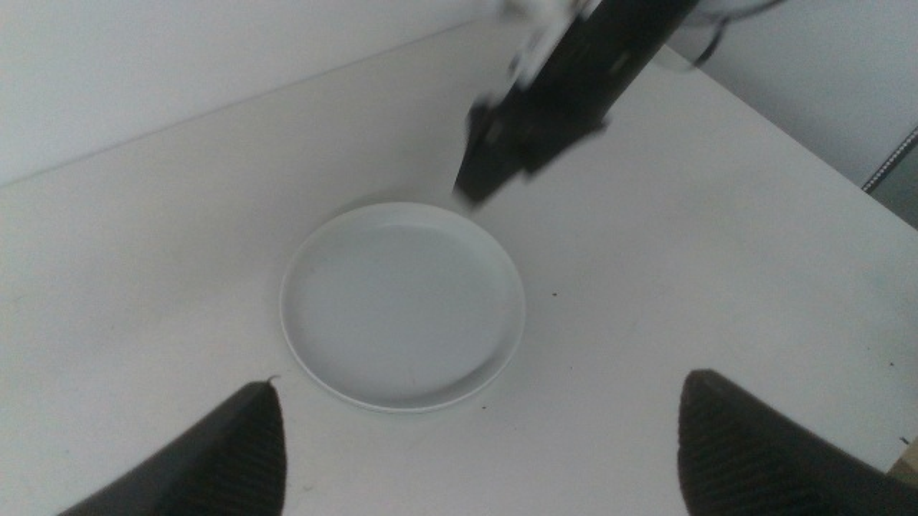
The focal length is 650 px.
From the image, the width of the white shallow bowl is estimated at 19.6 cm.
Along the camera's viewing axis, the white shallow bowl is 54.4 cm out.
